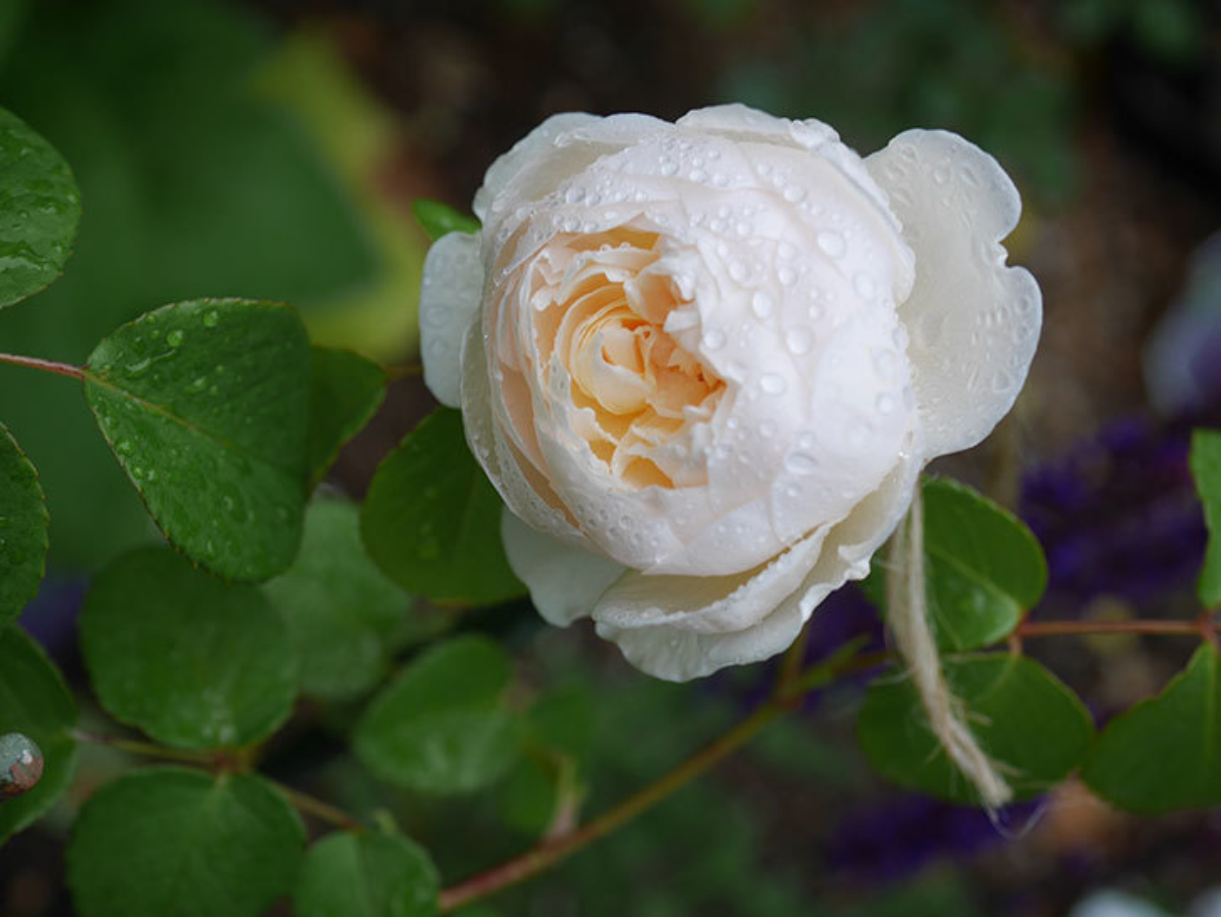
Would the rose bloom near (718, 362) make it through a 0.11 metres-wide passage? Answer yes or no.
Yes.
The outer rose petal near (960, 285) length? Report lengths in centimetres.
Approx. 4.2 centimetres.
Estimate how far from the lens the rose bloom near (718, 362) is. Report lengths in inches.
Approx. 9.0 inches.
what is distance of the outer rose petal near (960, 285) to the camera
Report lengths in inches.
Approx. 9.5 inches.
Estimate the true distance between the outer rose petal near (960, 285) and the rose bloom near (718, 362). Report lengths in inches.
Approx. 1.5 inches.
